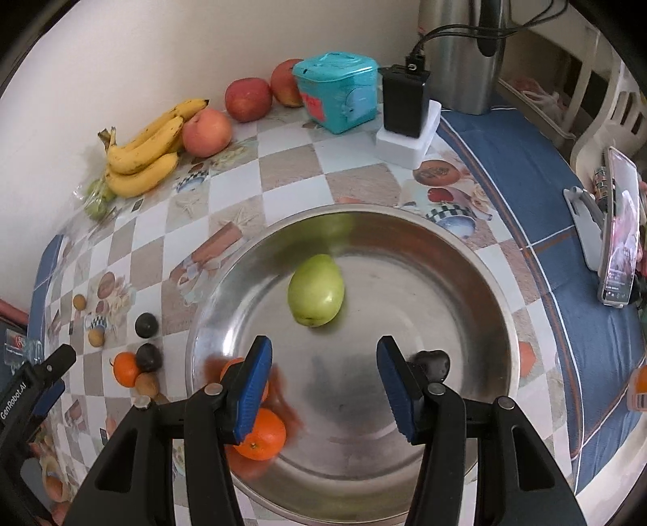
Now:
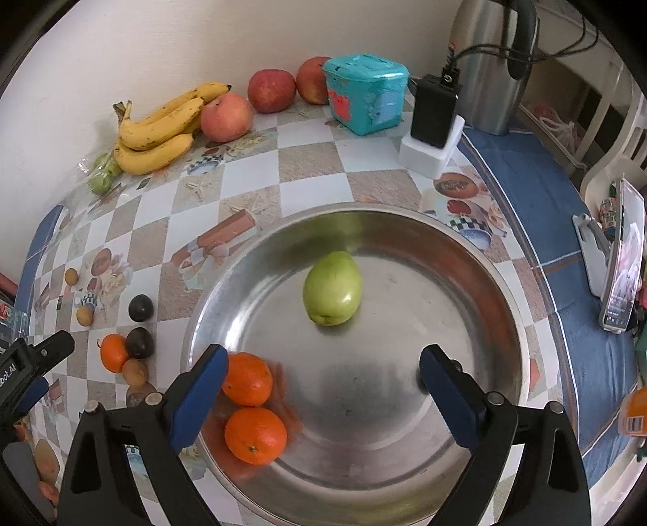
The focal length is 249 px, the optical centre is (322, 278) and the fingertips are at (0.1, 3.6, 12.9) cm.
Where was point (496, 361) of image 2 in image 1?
[486, 349]
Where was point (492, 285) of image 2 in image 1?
[473, 272]
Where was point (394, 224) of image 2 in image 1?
[371, 221]
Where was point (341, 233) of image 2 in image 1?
[322, 236]
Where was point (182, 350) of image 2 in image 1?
[186, 361]
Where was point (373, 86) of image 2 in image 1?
[342, 85]
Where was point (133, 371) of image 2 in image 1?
[145, 384]
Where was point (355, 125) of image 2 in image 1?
[330, 124]
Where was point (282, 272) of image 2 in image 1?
[270, 279]
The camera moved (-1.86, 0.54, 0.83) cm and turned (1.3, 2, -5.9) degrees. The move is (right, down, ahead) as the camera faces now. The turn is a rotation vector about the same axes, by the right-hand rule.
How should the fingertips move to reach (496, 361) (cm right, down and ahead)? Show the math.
Match in image 1: (486, 349)
Lens distortion: too large to triangulate
Estimated depth ≈ 13.5 cm
Right of the camera ≈ 12.2 cm
Down from the camera ≈ 5.8 cm
From the fingertips = (right, down, depth) - fingertips = (12.2, 5.8, 13.5) - (0.1, 3.6, 12.9) = (12.1, 2.2, 0.6) cm
Would the fingertips close on that exact spot? no
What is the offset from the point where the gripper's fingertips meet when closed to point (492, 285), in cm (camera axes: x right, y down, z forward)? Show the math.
Match in image 1: (473, 272)
Lens distortion: too large to triangulate
Estimated depth ≈ 14.2 cm
Right of the camera ≈ 11.7 cm
Down from the camera ≈ 0.5 cm
From the fingertips = (right, down, depth) - fingertips = (11.7, 0.5, 14.2) - (0.1, 3.6, 12.9) = (11.6, -3.1, 1.3) cm
Would the fingertips close on that exact spot? no
